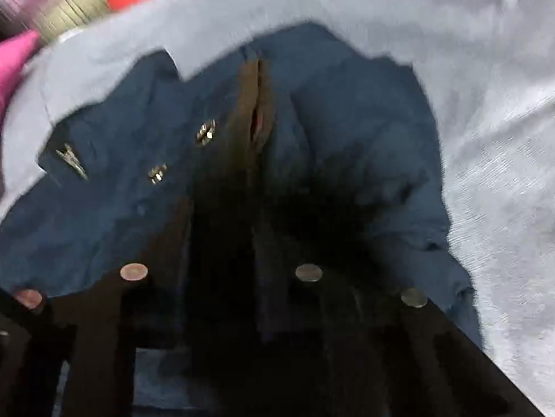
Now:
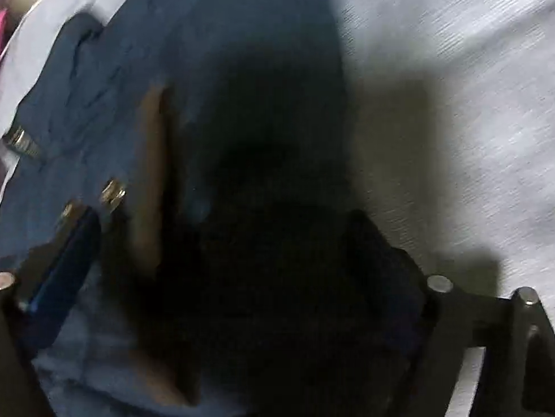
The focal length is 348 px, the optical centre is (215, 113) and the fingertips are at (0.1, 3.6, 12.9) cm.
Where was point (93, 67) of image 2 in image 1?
[172, 103]
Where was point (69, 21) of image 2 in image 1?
[150, 55]
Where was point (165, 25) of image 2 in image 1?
[289, 82]
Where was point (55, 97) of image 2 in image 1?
[123, 121]
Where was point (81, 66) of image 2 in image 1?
[159, 98]
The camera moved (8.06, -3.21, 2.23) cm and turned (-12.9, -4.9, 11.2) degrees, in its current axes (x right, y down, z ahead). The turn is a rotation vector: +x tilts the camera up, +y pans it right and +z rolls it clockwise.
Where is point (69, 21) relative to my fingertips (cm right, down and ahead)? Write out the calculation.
Match in image 1: (150, 55)
Lens distortion: too large to triangulate
Depth by eye ~ 29.9 cm
Right of the camera ~ -13.7 cm
Down from the camera ~ -8.6 cm
Offset = (right, down, depth) - fingertips = (-13.7, -8.6, 29.9) - (0.1, 3.6, 12.9) = (-13.8, -12.2, 17.0) cm
Would closing now pinch that exact spot? no
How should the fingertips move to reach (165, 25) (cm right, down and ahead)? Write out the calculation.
Match in image 1: (289, 82)
Lens distortion: small
Without the rotation = (289, 82) rotated by (12.9, 4.9, -11.2) degrees = (309, -19)
Shift in x = 309 - 165 = 144 px
Pixels from centre = 309 - 215 = 94 px
Depth = (focal length * move right - pixels from centre * move ahead) / shift = (348 * 8.06 - 94 * 2.23) / 144 = (2804.88 - 209.62) / 144 = 2595.26 / 144 = 18.0 cm
Right of the camera ~ -2.7 cm
Down from the camera ~ -4.7 cm
Offset = (right, down, depth) - fingertips = (-2.7, -4.7, 18.0) - (0.1, 3.6, 12.9) = (-2.8, -8.3, 5.1) cm
Would closing now pinch that exact spot? no
